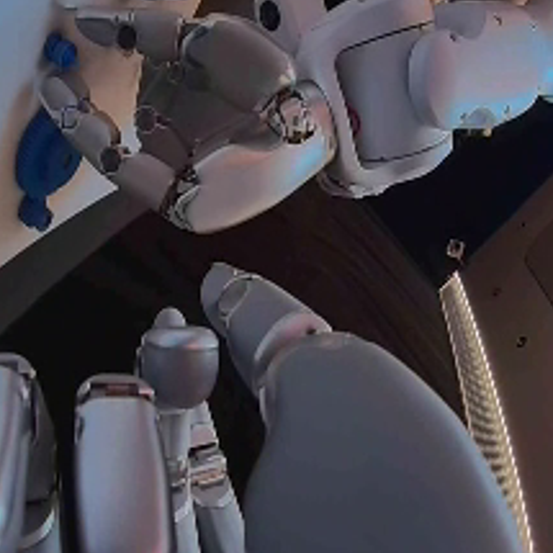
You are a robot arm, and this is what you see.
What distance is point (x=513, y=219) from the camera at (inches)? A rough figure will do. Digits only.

97

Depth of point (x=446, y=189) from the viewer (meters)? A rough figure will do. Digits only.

2.57

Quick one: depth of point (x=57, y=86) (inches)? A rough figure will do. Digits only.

7

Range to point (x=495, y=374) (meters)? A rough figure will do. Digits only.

1.92

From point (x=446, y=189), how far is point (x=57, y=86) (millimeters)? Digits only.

2845

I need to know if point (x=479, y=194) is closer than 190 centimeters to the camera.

no

